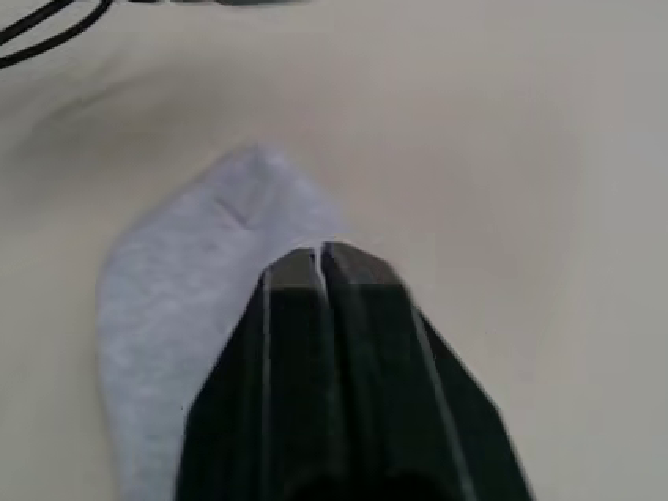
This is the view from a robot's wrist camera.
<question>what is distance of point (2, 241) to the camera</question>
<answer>I'd estimate 0.210 m.</answer>
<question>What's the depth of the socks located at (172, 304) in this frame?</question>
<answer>I'd estimate 0.169 m.</answer>
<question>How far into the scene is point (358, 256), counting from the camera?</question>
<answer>0.088 m or so.</answer>
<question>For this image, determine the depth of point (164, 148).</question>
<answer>Depth: 0.244 m.</answer>
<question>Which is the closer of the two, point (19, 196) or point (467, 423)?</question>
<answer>That's point (467, 423).</answer>
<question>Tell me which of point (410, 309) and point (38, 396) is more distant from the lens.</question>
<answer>Point (38, 396).</answer>
